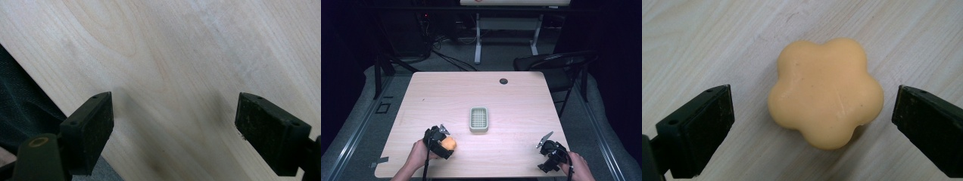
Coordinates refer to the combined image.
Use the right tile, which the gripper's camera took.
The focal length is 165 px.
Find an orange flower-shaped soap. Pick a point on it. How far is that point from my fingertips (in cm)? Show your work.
Where the fingertips would meet: at (817, 93), depth: about 11.2 cm
Orange flower-shaped soap: at (825, 92), depth: about 8.5 cm
Forward = object depth - fingertip depth = 8.5 - 11.2 = -2.7 cm
Right of the fingertips: about 0.2 cm
Down from the fingertips: about -0.1 cm
Total distance = sqrt(forward^2 + right^2 + down^2) = sqrt((-2.7)^2 + 0.2^2 + (-0.1)^2) = 2.7 cm
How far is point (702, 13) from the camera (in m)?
0.127
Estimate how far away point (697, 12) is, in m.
0.127
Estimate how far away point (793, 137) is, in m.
0.118
